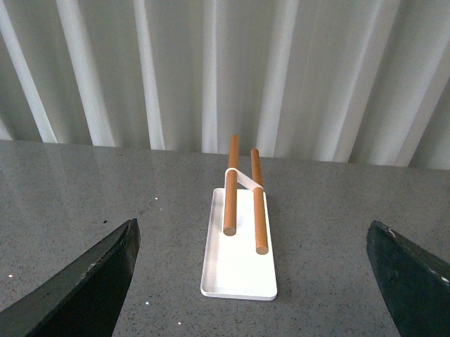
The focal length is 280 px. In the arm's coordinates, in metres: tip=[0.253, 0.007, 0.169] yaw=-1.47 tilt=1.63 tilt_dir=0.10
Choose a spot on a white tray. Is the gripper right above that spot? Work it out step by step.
White tray: at (236, 273)
Going straight down, the gripper lands: below the picture
Offset right in the picture ≈ 0.017 m
Offset up in the picture ≈ 0.225 m
Picture right, in the arm's axes = (cos(yaw), sin(yaw)) = (cos(-1.47), sin(-1.47)) = (0.101, -0.995)
Picture up, in the arm's axes = (-sin(yaw), cos(yaw)) = (0.995, 0.101)
Move = offset right × picture right + offset up × picture up = 0.017 × (0.101, -0.995) + 0.225 × (0.995, 0.101) = (0.226, 0.006) m
Goal = tip + move = (0.253, 0.007) + (0.226, 0.006) = (0.479, 0.013) m
Distance to move = √(0.226² + 0.006²) = 0.226 m
Lined up (within 0.02 m)? 0.226 ≥ 0.02, so no
